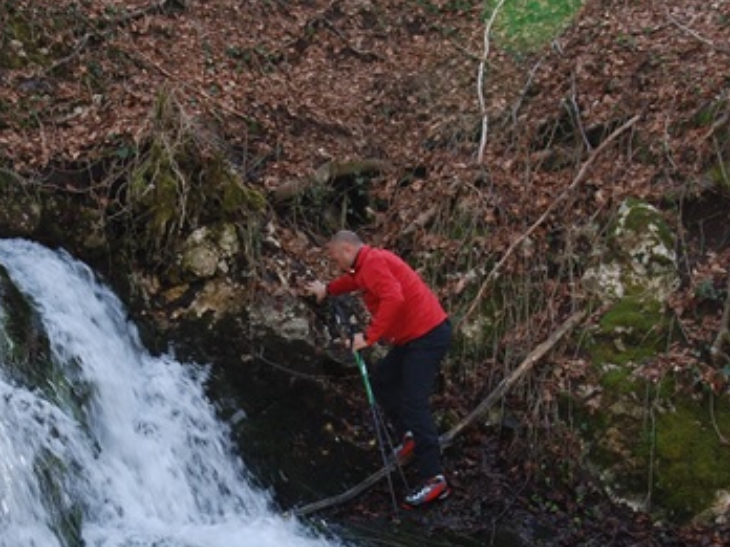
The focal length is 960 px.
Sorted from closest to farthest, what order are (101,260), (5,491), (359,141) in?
(5,491) < (101,260) < (359,141)

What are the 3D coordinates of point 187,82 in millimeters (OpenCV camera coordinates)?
(-2174, -2266, 11797)

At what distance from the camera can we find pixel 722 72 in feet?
35.2

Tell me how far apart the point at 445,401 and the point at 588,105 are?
3.77 meters

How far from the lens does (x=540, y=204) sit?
33.9 feet

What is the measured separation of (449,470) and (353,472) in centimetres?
90

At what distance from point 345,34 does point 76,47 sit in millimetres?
3870

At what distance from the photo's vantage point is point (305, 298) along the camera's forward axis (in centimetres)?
1012

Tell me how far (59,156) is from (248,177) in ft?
6.89

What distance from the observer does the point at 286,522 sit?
8249 mm

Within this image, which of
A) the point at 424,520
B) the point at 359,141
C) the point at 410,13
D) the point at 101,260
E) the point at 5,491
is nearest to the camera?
the point at 5,491

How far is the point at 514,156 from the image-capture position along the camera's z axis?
11006 millimetres

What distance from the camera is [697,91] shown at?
34.8 feet

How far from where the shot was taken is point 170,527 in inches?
308

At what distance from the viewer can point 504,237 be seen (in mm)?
10182

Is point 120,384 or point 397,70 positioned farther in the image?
point 397,70

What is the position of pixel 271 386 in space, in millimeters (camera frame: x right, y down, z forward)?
(-960, 1159, 9612)

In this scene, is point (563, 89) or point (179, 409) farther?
point (563, 89)

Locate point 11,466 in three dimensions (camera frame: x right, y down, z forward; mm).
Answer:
(-2759, 1496, 7093)

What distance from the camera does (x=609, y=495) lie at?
8511 mm

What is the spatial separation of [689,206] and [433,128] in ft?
10.7

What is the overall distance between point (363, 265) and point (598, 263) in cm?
247

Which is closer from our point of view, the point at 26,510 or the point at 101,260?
the point at 26,510
